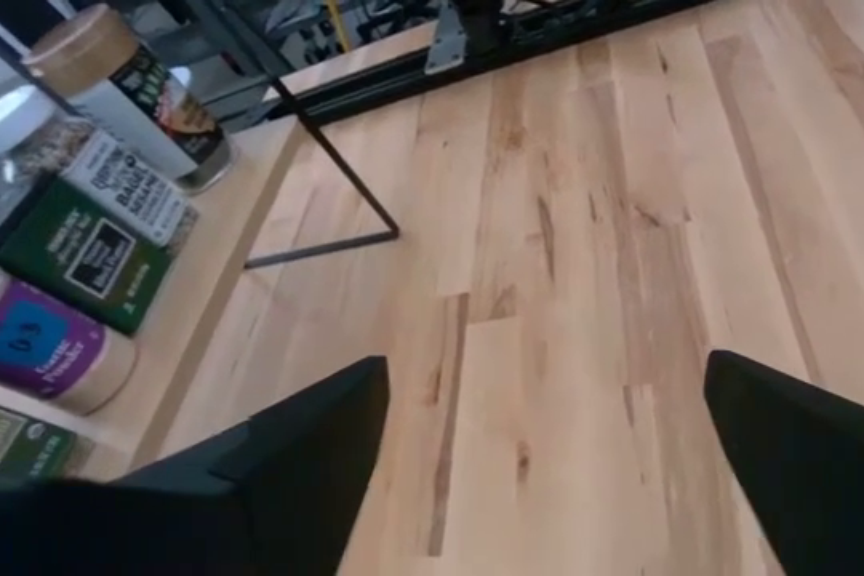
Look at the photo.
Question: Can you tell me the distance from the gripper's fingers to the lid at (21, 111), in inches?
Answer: About 12.7 in from the lid at (21, 111).

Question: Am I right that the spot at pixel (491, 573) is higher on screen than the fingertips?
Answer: No.

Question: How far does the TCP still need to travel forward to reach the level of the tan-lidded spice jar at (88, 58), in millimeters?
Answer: I'd say 233 mm.

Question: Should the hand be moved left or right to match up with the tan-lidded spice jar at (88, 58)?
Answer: It's left for the tan-lidded spice jar at (88, 58).

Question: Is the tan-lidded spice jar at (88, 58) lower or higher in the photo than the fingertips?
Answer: The tan-lidded spice jar at (88, 58) is higher in the photo.

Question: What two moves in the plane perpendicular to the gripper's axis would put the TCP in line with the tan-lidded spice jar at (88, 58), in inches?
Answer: Go 10.0 in left and 3.2 in up.

